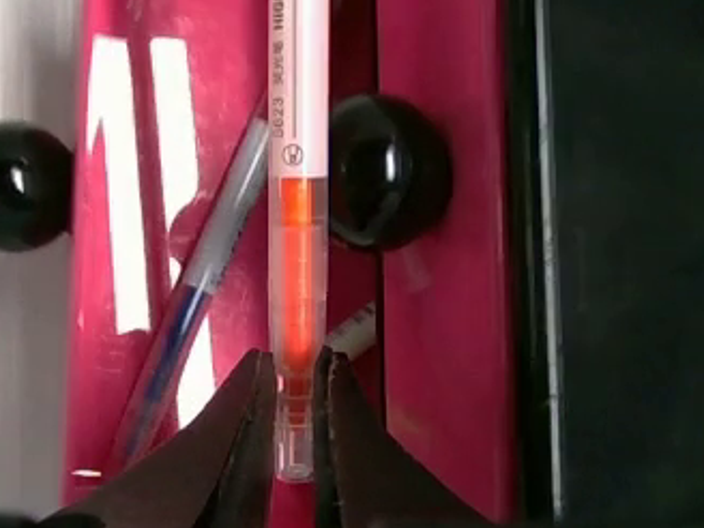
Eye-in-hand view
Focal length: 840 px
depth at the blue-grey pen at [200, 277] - 21.4 cm
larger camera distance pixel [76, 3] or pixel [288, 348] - Pixel [76, 3]
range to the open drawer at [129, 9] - 21.5 cm
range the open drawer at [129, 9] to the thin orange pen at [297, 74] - 9.4 cm
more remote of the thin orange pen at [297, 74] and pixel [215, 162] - Pixel [215, 162]
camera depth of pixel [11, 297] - 27.7 cm
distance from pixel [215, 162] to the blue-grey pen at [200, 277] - 3.3 cm
